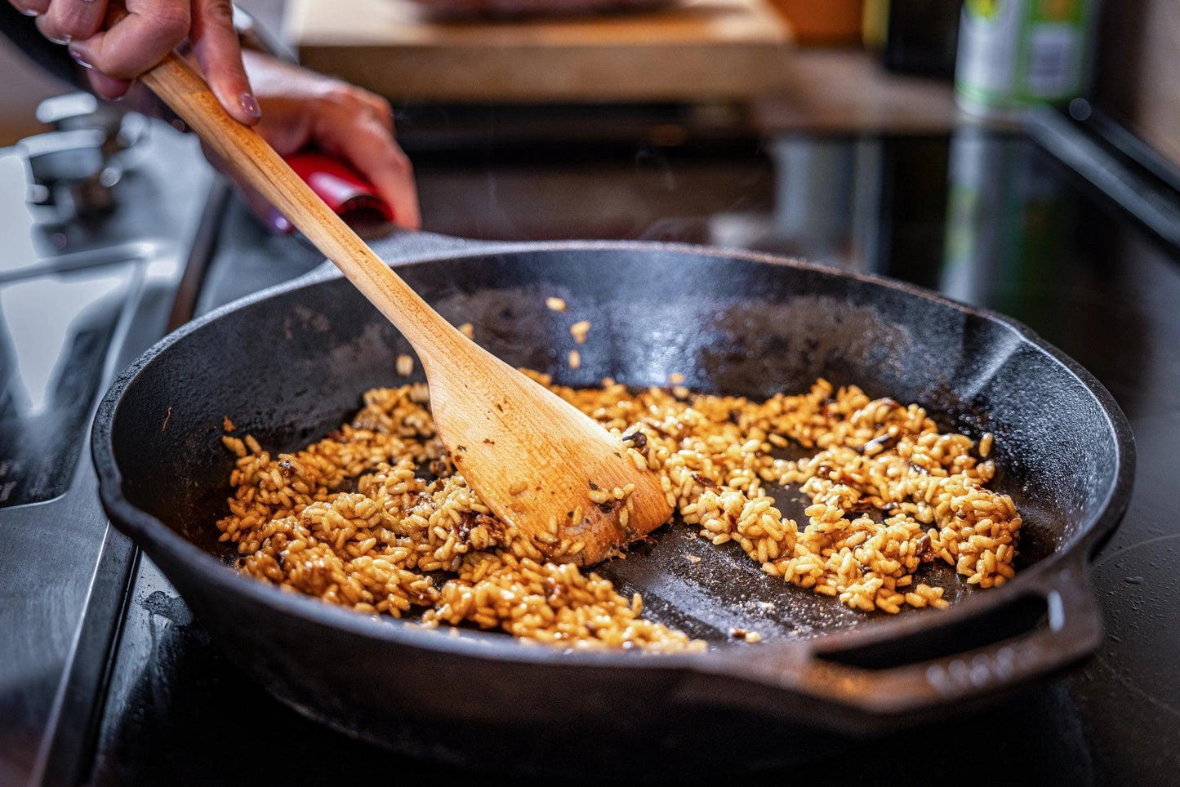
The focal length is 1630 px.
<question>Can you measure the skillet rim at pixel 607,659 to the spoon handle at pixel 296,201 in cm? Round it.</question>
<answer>roughly 21 cm</answer>
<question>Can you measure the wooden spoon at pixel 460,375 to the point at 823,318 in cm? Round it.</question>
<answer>roughly 15 cm</answer>
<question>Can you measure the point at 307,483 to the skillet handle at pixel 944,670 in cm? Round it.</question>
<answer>roughly 25 cm</answer>
